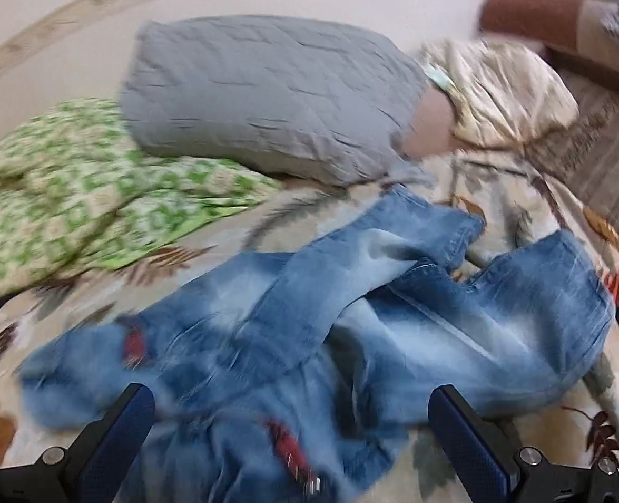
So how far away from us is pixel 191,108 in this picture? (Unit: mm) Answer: Roughly 500 millimetres.
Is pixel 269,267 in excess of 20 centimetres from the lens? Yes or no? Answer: Yes.
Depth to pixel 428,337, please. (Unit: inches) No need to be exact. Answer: Roughly 11 inches.
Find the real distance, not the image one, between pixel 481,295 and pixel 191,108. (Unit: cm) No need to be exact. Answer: Roughly 52 centimetres.
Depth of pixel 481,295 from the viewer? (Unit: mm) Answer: Roughly 325 millimetres.
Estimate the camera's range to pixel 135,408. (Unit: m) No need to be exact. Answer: Roughly 0.09 metres.
